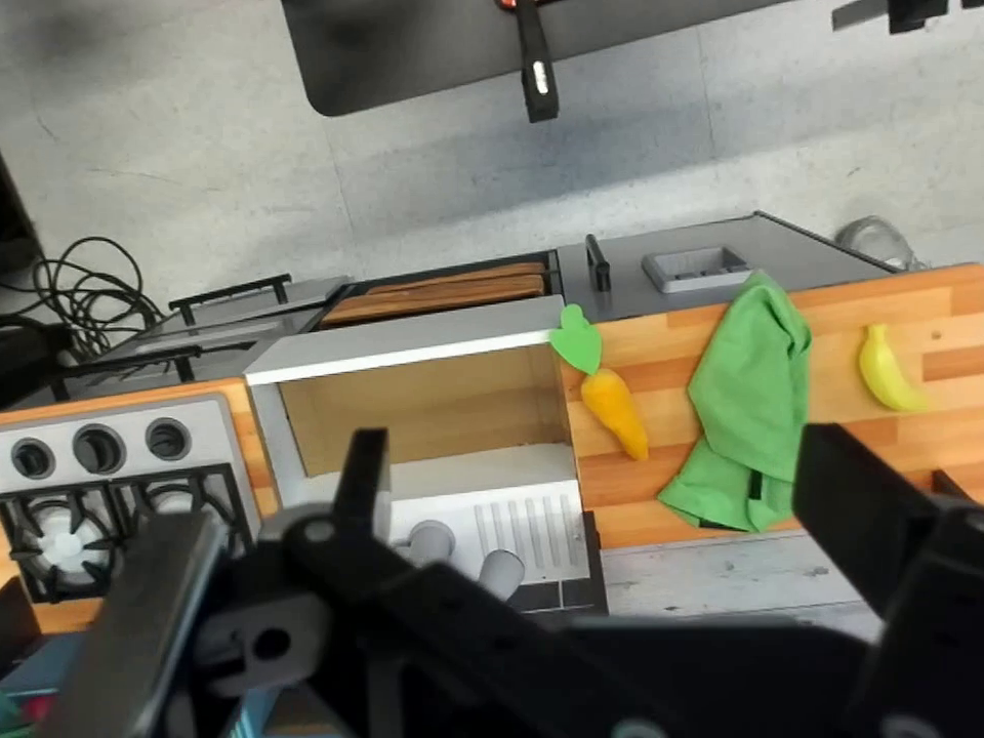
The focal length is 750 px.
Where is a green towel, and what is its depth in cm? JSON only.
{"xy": [751, 400], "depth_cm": 72.8}
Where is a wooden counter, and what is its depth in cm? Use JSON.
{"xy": [953, 318], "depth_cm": 69.1}
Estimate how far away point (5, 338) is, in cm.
139.3
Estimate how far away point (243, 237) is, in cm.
139.9
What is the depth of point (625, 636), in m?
0.094
